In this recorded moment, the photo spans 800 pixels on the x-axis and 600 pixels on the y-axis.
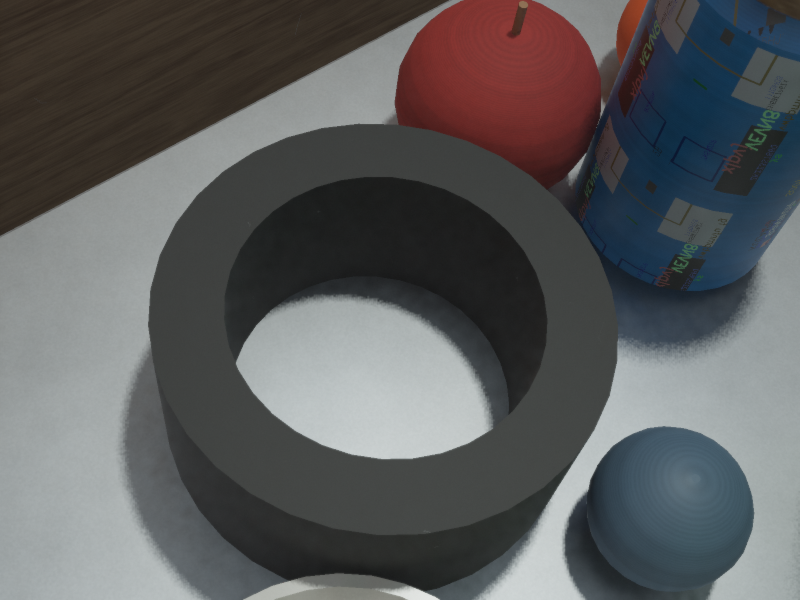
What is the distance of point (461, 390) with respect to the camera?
0.991 feet

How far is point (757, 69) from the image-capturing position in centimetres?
24.3

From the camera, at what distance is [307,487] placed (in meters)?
0.233

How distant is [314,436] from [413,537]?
0.066 metres

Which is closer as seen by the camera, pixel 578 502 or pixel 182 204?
pixel 578 502

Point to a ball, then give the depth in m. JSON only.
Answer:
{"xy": [670, 509], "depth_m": 0.250}

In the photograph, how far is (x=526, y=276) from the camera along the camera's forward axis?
273mm

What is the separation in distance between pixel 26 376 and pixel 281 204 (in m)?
0.085

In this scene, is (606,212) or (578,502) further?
(606,212)

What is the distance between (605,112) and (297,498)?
14.3 centimetres

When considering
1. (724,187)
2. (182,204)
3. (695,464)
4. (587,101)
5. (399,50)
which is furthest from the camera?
(399,50)

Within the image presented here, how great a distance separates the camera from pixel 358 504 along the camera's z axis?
23.2 cm

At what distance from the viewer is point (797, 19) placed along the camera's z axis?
232 mm

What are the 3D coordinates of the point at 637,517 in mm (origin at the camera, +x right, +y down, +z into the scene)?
(55, 50, 253)

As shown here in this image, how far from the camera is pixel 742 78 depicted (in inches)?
9.71

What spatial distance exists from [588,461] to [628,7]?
0.477ft

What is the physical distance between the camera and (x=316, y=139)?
11.02 inches

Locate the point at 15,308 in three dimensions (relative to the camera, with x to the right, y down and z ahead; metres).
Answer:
(-0.105, 0.002, 0.300)
